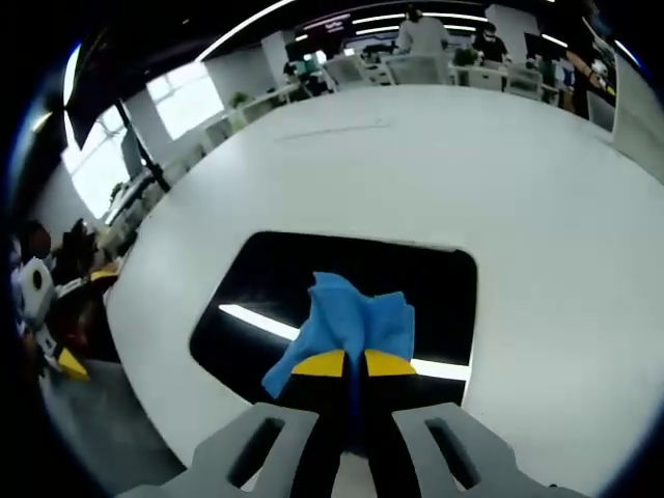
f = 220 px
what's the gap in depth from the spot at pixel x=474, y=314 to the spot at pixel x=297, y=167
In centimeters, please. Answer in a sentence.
The offset in depth of the spot at pixel x=297, y=167 relative to the spot at pixel x=474, y=314 is 21.0 centimeters.

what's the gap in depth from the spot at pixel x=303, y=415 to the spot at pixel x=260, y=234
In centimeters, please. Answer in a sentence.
The offset in depth of the spot at pixel x=260, y=234 relative to the spot at pixel x=303, y=415 is 17.2 centimeters.

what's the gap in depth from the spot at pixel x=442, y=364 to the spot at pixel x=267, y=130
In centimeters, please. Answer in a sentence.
The offset in depth of the spot at pixel x=267, y=130 relative to the spot at pixel x=442, y=364 is 50.5 centimeters.

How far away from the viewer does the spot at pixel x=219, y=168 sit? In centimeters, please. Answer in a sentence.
Measured from the camera, the spot at pixel x=219, y=168 is 48.9 centimeters away.

